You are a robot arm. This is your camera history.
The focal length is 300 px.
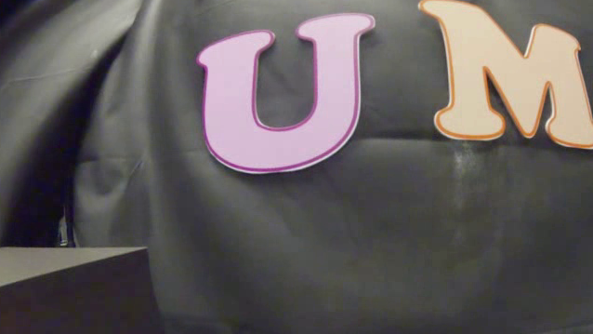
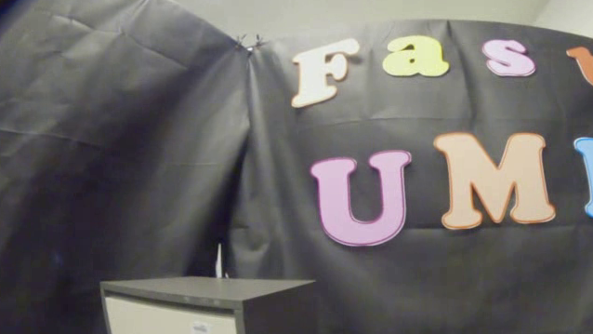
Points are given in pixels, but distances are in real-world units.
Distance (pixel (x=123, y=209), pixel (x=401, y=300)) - 0.841 metres
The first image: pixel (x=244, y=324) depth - 0.469 metres
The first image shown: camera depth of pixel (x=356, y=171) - 0.430 metres
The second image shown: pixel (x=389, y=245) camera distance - 0.789 metres
